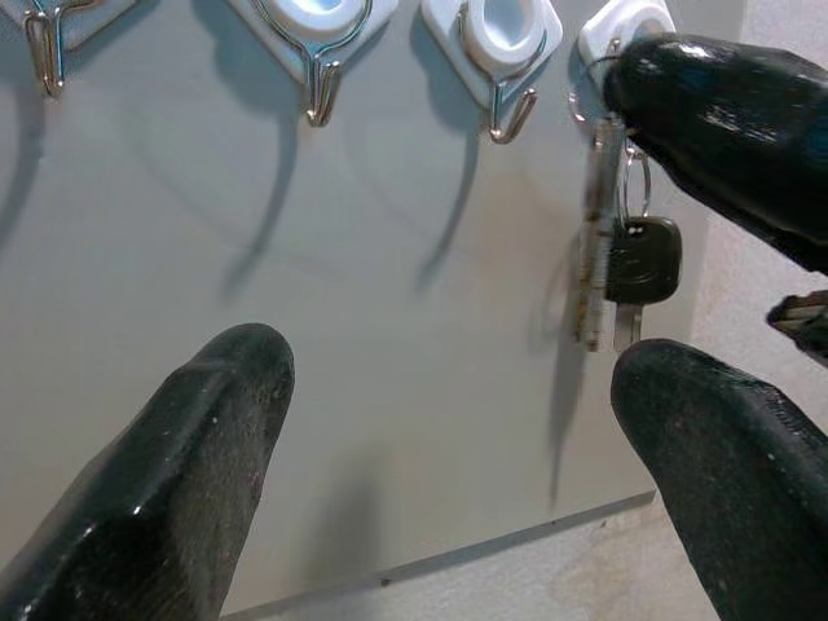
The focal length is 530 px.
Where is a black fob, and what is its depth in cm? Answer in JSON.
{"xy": [643, 259], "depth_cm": 20.4}
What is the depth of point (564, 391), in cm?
20.8
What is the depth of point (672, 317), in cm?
22.6
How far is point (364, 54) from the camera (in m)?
0.14
